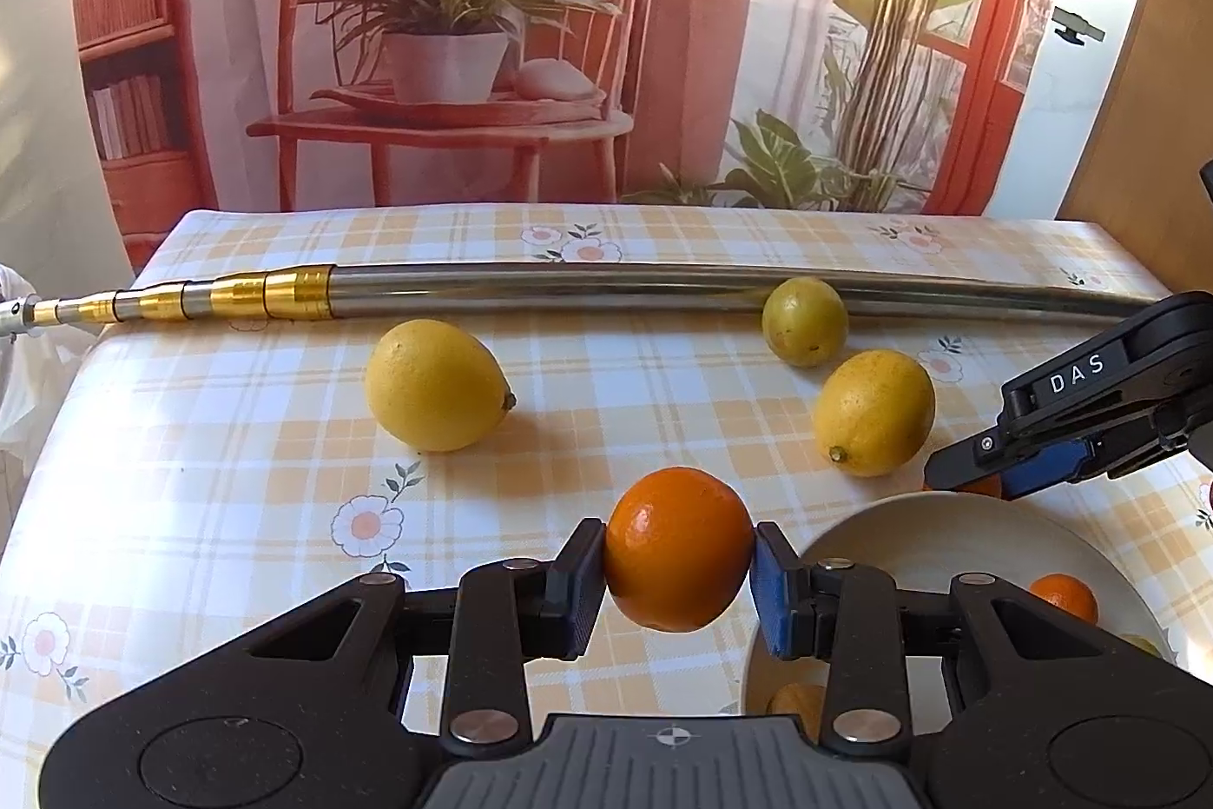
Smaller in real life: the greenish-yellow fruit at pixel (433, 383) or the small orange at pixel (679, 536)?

The small orange

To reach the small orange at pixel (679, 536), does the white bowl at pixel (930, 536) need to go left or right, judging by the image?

Left

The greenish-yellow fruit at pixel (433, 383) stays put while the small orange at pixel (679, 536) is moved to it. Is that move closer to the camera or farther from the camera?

Farther

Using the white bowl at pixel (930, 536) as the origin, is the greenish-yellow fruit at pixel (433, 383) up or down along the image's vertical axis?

Up

